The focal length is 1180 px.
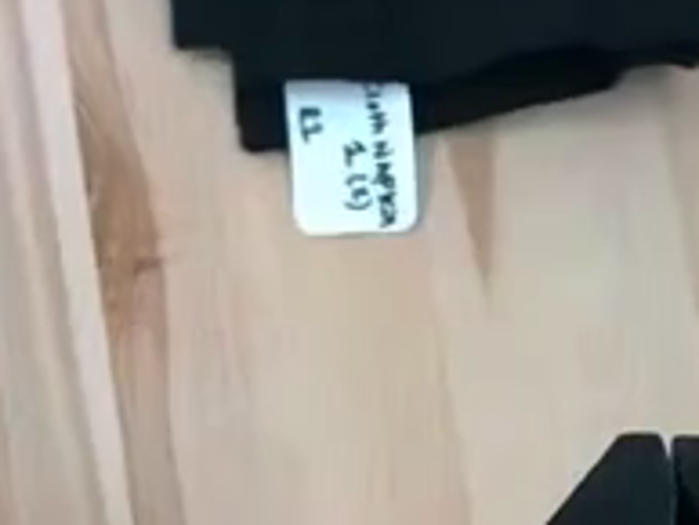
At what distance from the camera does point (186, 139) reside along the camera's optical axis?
322mm

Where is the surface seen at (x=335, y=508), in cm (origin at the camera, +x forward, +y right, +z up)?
(31.6, -0.3, -6.5)

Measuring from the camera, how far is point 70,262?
1.011 ft

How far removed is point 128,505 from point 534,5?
0.566 ft

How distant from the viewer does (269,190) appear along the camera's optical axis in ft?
1.071

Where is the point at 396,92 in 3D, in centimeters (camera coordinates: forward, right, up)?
(33.5, 1.4, 4.8)

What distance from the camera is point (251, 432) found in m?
0.313

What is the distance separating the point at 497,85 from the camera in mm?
343

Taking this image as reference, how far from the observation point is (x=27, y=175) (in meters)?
0.309

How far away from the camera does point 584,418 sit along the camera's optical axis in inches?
13.45

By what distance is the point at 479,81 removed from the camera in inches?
13.40

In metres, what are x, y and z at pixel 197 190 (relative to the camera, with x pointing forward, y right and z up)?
(0.321, -0.038, 0.019)

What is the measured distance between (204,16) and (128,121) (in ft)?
0.113

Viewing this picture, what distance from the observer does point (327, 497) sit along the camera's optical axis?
0.316 m
